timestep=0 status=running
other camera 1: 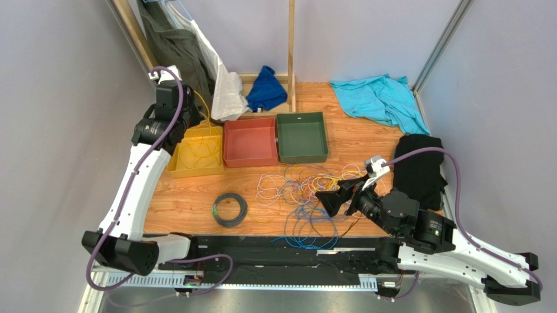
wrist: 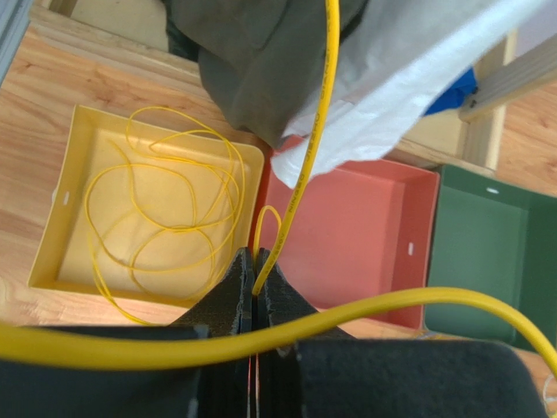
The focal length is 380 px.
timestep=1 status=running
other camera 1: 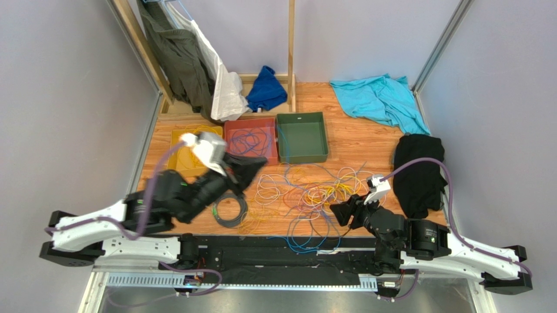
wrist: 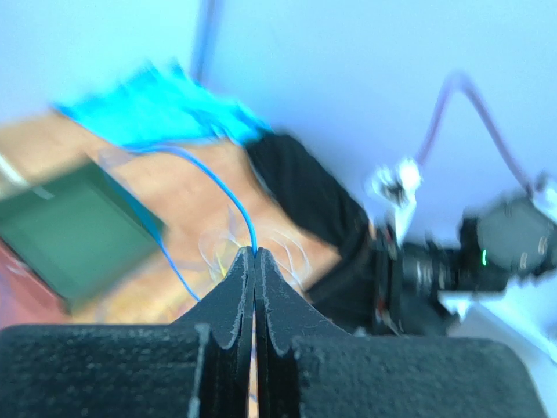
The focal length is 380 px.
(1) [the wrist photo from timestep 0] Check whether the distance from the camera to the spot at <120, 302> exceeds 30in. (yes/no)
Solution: no
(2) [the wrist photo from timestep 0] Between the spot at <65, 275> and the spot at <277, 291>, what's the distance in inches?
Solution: about 14.8in
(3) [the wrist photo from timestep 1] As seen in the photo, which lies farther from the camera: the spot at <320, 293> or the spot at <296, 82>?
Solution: the spot at <296, 82>
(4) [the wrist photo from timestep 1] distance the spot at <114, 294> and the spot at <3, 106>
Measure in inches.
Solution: about 17.3in
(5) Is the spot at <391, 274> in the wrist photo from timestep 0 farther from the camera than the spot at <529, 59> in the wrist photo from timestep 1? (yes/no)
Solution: no
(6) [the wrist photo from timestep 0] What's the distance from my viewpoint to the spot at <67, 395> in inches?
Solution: about 1.1in
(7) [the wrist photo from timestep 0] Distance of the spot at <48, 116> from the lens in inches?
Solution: about 16.2in
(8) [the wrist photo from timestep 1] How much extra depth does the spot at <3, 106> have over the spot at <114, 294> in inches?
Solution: about 5.3in
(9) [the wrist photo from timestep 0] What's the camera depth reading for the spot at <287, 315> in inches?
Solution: about 3.3in
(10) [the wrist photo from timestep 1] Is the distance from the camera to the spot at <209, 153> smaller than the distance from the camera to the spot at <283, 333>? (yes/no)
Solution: no
